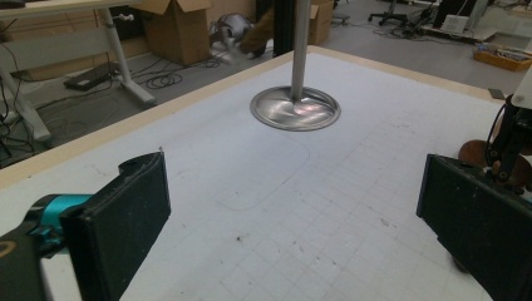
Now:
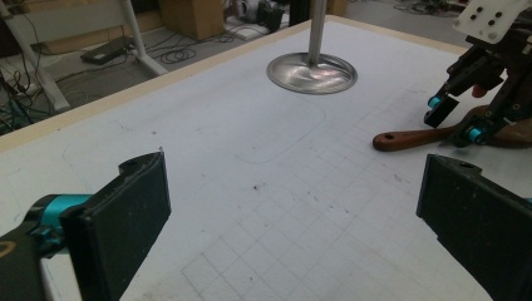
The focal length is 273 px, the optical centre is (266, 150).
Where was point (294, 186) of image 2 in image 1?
[279, 235]
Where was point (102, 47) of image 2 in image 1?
[86, 73]
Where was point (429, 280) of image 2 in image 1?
out of view
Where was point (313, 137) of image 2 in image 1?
[297, 178]
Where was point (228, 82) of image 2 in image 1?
[211, 119]
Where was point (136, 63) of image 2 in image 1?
[121, 89]
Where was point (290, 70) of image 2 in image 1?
[273, 106]
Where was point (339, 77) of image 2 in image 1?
[322, 111]
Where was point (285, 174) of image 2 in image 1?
[269, 222]
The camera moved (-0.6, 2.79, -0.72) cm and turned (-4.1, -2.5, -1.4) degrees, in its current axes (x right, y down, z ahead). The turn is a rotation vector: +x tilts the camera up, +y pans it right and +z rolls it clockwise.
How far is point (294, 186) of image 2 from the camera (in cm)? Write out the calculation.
In image 1: (279, 235)
Lens distortion: small
Corrected for the turn = (279, 235) rotated by (4.1, 2.5, 1.4) degrees = (289, 215)
Parallax in y = 215 - 186 = 29 px
Pixels from centre = 215 - 150 = 65 px
Depth = (focal length × move down - pixels from centre × move ahead) / parallax = (273 × 2.79 - 65 × (-0.72)) / 29 = (761.67 - (-46.8)) / 29 = 808.47 / 29 = 27.9 cm
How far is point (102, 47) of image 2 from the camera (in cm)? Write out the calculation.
In image 1: (86, 73)
Lens distortion: small
Corrected for the turn = (86, 73) rotated by (4.1, 2.5, 1.4) degrees = (101, 50)
Parallax in y = 50 - 47 = 3 px, too small to triangulate
Depth by eye ≈ 206.8 cm
